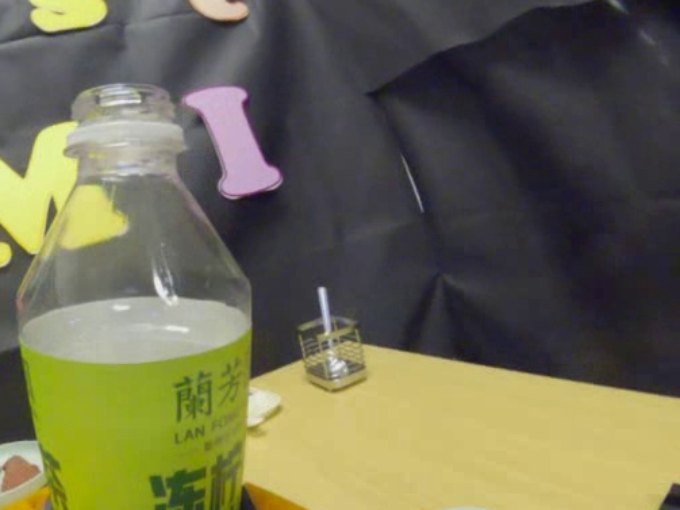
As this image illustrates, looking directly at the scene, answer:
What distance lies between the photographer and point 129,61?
2.565 ft

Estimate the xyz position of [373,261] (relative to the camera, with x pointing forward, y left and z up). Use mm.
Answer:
(1023, -81, -16)

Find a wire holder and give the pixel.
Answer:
[331, 351]

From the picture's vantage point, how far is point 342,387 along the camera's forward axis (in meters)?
0.64

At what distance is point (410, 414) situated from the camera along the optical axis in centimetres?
51.3

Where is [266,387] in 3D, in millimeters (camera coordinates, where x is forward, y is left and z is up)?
(704, 116, -256)

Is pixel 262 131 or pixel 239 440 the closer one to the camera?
pixel 239 440

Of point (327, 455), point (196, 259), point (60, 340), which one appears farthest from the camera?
point (327, 455)

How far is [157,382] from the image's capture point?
0.269ft

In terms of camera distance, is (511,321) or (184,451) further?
(511,321)

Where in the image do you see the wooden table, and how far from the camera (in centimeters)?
(492, 447), 39.5 centimeters

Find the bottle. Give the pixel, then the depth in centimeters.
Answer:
[134, 417], 7.9 centimeters

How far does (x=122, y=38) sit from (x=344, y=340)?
85.1 cm

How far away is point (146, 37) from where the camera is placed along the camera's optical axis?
80.9 centimetres

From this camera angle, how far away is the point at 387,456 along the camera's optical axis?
0.42 m

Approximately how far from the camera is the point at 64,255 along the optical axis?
0.282 feet

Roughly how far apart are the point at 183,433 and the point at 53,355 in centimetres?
3.6

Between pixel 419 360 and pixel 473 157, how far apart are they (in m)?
0.59

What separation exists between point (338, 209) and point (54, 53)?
0.73m

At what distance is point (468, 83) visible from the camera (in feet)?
3.11
